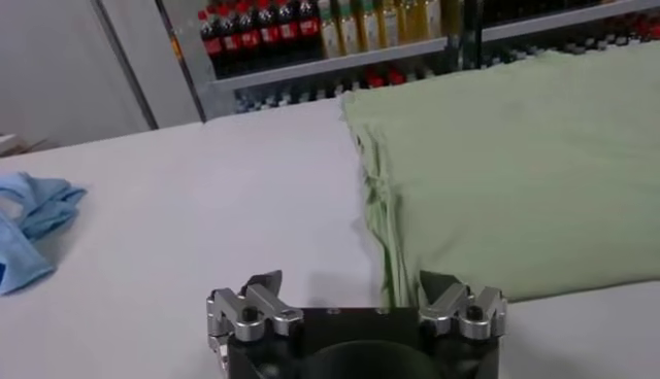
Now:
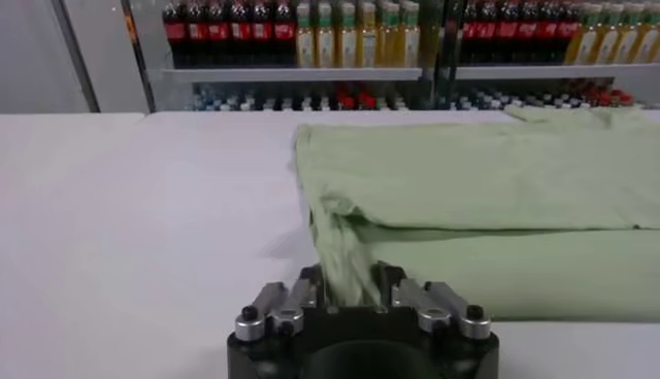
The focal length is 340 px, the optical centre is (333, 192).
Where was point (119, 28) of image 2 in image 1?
[167, 53]
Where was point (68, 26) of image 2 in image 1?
[124, 58]
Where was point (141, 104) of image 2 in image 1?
[194, 116]
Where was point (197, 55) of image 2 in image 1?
[235, 64]
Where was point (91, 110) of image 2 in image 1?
[152, 129]
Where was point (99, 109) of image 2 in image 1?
[158, 126]
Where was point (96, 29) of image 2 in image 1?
[146, 56]
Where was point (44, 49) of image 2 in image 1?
[109, 83]
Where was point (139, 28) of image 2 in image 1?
[183, 49]
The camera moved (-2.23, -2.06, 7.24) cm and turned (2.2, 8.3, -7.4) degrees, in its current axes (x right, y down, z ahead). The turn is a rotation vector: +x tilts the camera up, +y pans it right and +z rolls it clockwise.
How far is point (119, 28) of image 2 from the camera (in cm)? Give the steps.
Match in image 1: (167, 53)
Lens distortion: small
Without the rotation = (167, 53) rotated by (-2.2, -8.3, 7.4) degrees = (125, 33)
Disparity in x = 125 - 119 = 6 px, too small to triangulate
Depth by eye ≈ 160.3 cm
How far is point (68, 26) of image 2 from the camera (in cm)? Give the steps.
Match in image 1: (124, 58)
Lens distortion: small
Without the rotation = (124, 58) rotated by (-2.2, -8.3, 7.4) degrees = (74, 29)
Disparity in x = 74 - 68 = 6 px, too small to triangulate
Depth by eye ≈ 157.0 cm
